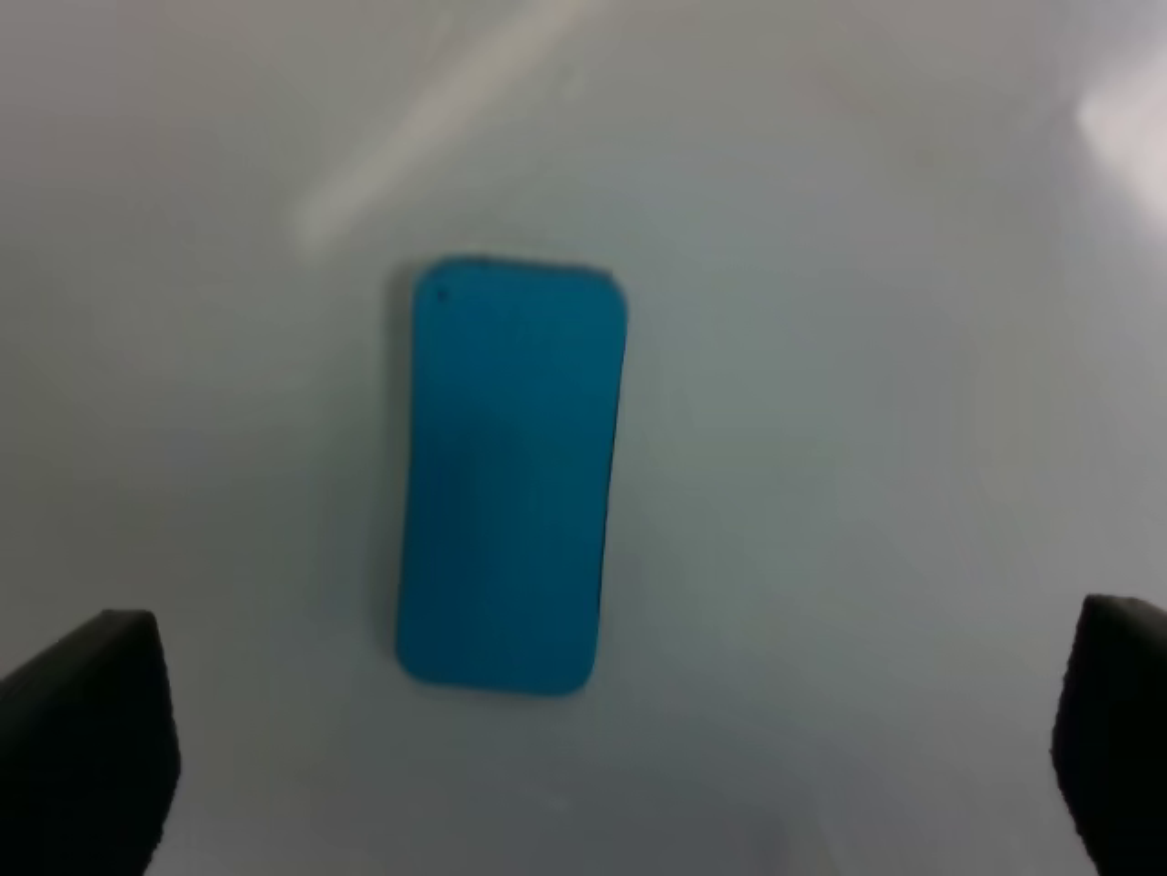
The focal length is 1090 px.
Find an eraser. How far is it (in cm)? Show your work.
Location: (513, 471)
Endpoints: (483, 688), (524, 261)
Size in the image = sqrt((524 - 483)^2 + (688 - 261)^2) = 429 px
True size: about 10.2 cm
Depth = focal length * true size / size in the image = 1090 * 10.2 / 429 = 25.9 cm
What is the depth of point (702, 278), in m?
0.255
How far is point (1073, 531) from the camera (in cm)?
26.5
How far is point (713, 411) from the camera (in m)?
0.264
